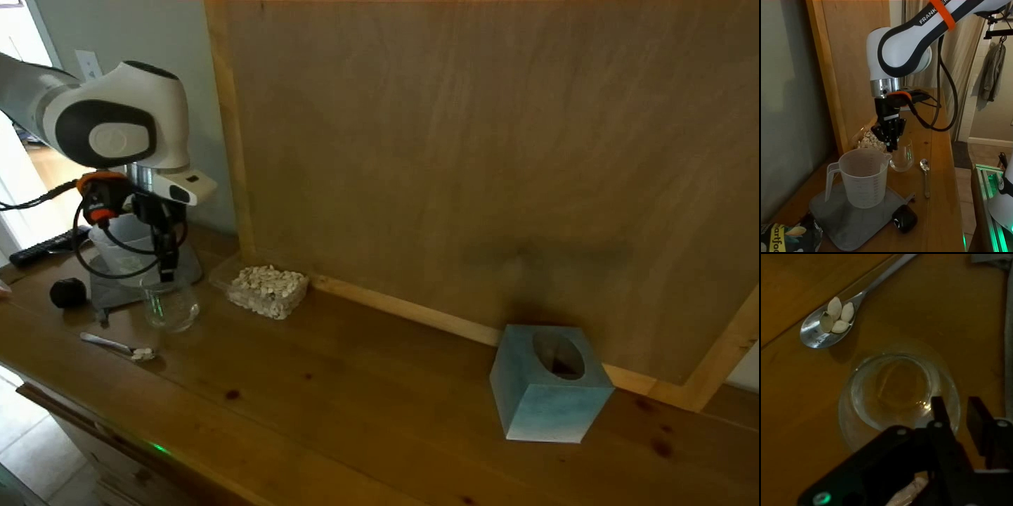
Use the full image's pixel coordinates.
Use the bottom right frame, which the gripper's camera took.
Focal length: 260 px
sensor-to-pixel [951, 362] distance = 24.7 centimeters
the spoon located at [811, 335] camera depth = 23.6 centimeters
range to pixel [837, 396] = 25.8 centimeters
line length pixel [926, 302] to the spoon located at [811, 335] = 11.0 centimeters
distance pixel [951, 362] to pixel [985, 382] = 4.0 centimeters
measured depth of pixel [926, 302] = 24.1 centimeters
